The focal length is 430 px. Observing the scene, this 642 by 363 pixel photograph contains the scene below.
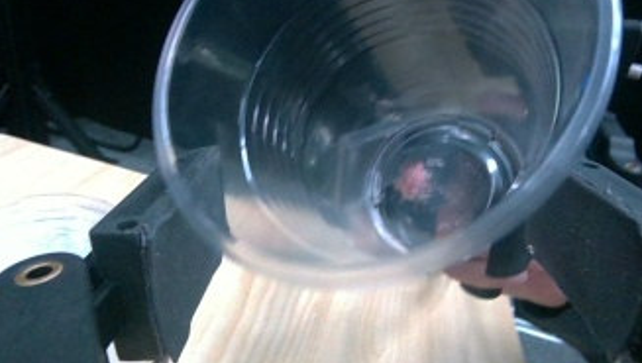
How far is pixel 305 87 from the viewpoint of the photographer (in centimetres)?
12.9

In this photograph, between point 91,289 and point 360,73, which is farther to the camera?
point 360,73

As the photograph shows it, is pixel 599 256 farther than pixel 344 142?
No

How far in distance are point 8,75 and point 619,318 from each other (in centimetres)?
152.0

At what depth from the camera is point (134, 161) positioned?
5.124 ft

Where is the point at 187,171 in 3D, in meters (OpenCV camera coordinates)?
(-0.026, -0.002, 0.085)

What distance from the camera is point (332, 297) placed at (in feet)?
1.241

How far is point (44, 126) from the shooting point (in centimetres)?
136.6

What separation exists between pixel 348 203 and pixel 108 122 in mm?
1676

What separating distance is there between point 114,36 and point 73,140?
37.0 centimetres

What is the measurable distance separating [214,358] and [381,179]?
223 mm

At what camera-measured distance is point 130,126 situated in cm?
159.6

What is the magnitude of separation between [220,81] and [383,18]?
0.053 meters

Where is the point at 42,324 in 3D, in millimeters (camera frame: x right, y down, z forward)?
(-36, 19, 57)

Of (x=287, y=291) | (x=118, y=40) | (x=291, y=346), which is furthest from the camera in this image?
(x=118, y=40)

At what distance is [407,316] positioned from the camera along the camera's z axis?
37.5cm

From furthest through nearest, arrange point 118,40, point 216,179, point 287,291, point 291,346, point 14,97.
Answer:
point 118,40, point 14,97, point 287,291, point 291,346, point 216,179

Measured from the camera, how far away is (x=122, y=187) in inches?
17.69

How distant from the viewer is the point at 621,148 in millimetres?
149

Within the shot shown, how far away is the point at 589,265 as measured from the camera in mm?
74

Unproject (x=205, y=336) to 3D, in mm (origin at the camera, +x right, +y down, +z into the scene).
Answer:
(-85, 113, 320)

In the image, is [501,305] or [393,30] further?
[501,305]

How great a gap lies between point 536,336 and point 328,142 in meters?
1.311
